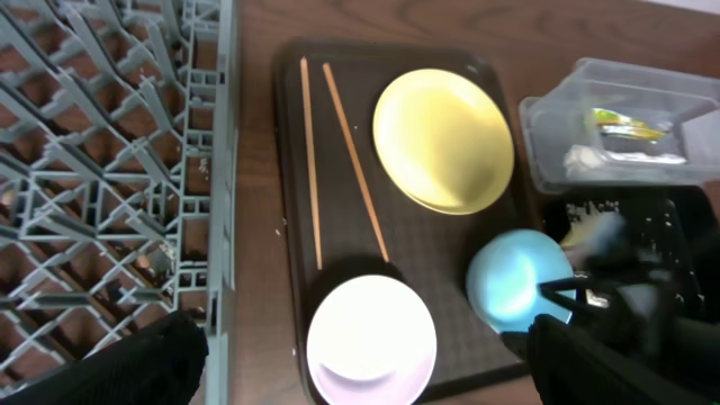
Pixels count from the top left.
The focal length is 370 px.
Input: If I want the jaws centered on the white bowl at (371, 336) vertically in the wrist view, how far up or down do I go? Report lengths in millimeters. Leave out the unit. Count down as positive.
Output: +208
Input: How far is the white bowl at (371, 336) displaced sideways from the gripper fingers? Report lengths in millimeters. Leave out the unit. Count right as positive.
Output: +9
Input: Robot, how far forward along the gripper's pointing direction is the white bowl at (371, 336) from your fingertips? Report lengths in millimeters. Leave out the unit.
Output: 197
